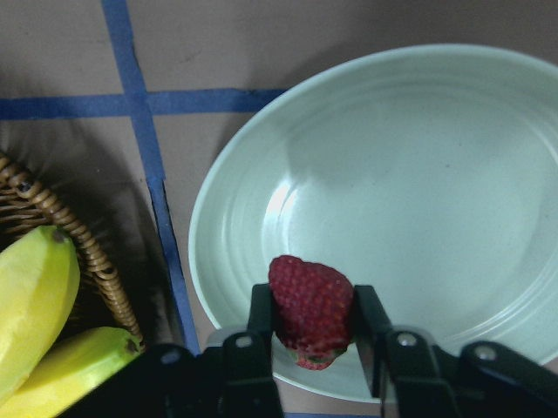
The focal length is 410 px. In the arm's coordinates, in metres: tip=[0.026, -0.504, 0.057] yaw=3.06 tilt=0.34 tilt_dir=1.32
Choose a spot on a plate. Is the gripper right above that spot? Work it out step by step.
Plate: at (399, 170)
Going straight down, the gripper lands at: (315, 306)
Error right in the picture ~ 0.035 m
Error up in the picture ~ 0.037 m
Picture right, in the arm's axes = (cos(yaw), sin(yaw)) = (cos(3.06), sin(3.06)) = (-0.997, 0.082)
Picture up, in the arm's axes = (-sin(yaw), cos(yaw)) = (-0.082, -0.997)
Move = error right * picture right + error up * picture up = 0.035 * (-0.997, 0.082) + 0.037 * (-0.082, -0.997) = (-0.038, -0.034) m
Target = tip + move = (0.026, -0.504) + (-0.038, -0.034) = (-0.012, -0.538) m
Length of the move = sqrt((-0.038)**2 + (-0.034)**2) = 0.051 m
Lined up (within 0.02 m)? 0.051 >= 0.02, so no
